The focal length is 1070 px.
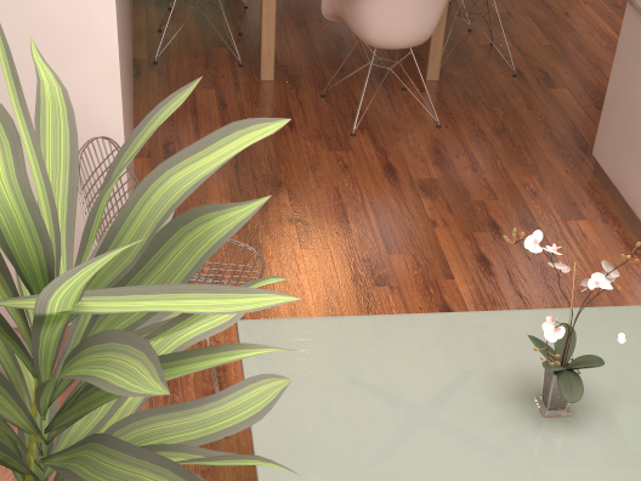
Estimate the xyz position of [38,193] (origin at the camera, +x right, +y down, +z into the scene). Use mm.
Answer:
(-307, -50, 1188)

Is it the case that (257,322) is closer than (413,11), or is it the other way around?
(257,322)

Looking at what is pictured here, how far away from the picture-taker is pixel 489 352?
10.4ft

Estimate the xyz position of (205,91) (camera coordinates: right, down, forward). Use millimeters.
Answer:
(-621, -799, 5974)

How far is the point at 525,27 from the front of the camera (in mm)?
7105

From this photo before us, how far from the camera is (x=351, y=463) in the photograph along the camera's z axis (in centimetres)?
273

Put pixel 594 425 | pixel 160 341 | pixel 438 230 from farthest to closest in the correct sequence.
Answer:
pixel 438 230 > pixel 594 425 > pixel 160 341

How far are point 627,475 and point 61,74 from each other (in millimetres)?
2173

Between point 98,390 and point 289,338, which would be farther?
point 289,338

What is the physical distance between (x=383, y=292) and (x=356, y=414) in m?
1.55

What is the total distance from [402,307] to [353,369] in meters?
1.29

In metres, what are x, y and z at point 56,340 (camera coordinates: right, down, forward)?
(-0.30, 0.11, 1.20)

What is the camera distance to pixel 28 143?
115 cm

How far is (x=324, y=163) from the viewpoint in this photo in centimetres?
535

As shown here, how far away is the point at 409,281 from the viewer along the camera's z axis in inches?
177

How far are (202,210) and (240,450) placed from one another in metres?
2.44

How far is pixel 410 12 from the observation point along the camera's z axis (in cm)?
533

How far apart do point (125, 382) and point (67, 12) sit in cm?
267

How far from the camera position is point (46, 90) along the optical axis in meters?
1.28

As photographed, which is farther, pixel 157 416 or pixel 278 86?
pixel 278 86

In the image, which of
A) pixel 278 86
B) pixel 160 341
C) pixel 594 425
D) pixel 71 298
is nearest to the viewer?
pixel 71 298

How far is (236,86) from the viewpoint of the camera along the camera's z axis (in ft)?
19.8

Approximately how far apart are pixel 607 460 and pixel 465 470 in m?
0.39
